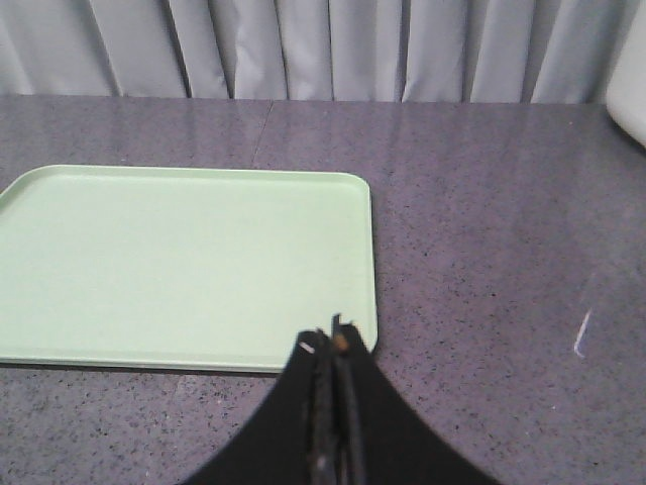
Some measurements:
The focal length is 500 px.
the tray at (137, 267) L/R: Left
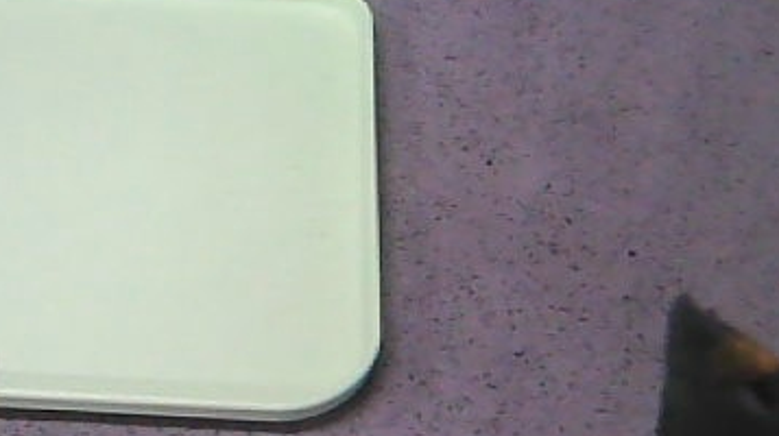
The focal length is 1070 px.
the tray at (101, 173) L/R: Left
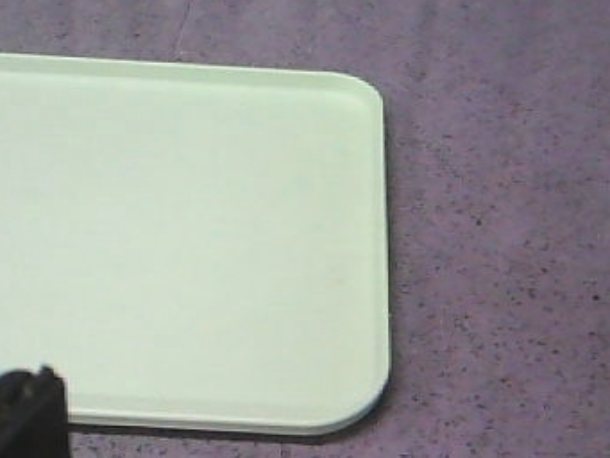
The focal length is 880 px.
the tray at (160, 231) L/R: Left
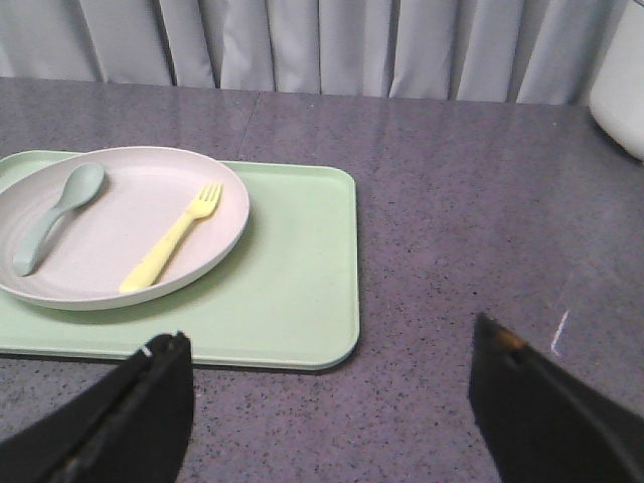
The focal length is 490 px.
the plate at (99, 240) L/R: Left
